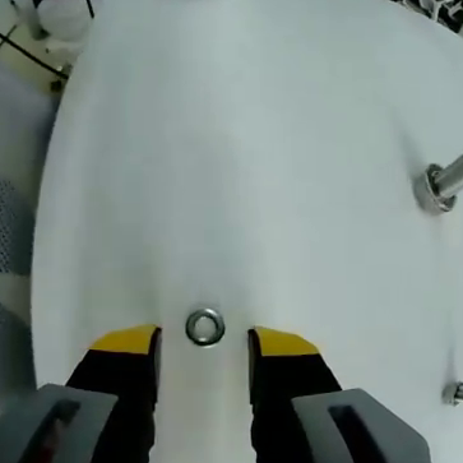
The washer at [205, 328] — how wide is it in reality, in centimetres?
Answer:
1.9 centimetres or so.
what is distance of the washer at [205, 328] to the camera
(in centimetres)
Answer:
The washer at [205, 328] sits about 12.3 centimetres away.
